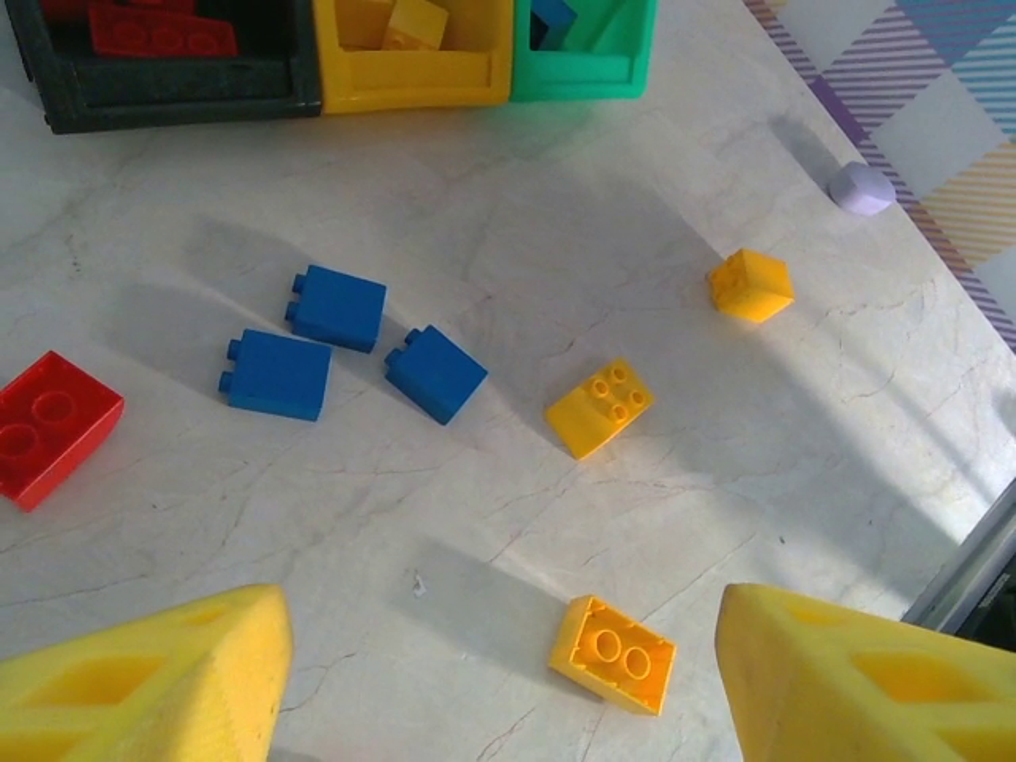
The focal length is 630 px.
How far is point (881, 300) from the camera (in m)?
0.512
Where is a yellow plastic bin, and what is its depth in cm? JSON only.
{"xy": [467, 72], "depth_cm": 36.1}
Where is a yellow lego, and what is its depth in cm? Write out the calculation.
Pixel: (605, 650)
Edges: (562, 626), (666, 687)
Span in the image = √((666 - 562)² + (687 - 626)²) = 121 px
Physical span ≈ 5.2 cm
Distance = focal length × physical span / span in the image = 630 × 5.2 / 121 = 27.1 cm
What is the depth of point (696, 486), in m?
0.352
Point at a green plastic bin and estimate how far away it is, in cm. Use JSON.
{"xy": [600, 62], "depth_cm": 41.5}
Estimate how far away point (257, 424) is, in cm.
27.0
